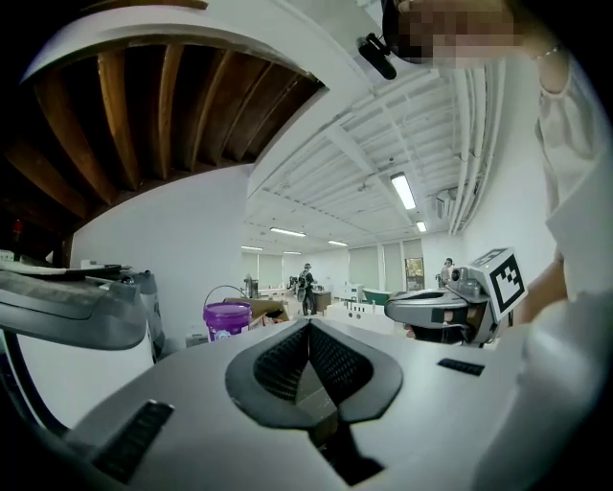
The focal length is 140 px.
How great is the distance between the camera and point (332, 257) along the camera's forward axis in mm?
5848

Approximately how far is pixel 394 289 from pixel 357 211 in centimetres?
320.3

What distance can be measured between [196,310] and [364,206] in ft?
10.956

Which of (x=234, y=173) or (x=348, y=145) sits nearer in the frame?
(x=348, y=145)

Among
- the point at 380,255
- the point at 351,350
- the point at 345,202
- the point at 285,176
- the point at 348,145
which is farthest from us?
the point at 380,255

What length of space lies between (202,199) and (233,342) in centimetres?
161.1

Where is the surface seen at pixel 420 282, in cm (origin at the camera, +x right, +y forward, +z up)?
(387.0, 397.8, -119.8)

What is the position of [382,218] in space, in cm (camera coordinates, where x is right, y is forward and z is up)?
(204.7, 348.8, 74.4)

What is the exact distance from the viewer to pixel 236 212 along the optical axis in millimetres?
1516

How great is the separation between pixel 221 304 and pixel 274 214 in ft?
10.107

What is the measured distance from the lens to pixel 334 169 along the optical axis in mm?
1952

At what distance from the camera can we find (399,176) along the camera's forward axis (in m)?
1.465

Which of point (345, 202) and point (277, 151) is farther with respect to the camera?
point (345, 202)

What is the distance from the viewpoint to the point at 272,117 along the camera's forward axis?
1078 mm

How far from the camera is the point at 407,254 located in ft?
14.411

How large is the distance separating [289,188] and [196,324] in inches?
92.95

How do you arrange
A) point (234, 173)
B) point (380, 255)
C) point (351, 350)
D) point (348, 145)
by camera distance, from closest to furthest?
point (351, 350) → point (348, 145) → point (234, 173) → point (380, 255)

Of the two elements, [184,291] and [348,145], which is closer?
[184,291]

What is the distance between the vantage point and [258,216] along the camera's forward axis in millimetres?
3421

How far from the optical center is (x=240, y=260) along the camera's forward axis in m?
1.505

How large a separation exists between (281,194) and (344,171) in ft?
4.038

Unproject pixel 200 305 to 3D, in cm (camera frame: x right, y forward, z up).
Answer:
(-99.1, 114.8, -56.3)

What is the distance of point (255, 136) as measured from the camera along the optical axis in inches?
50.65
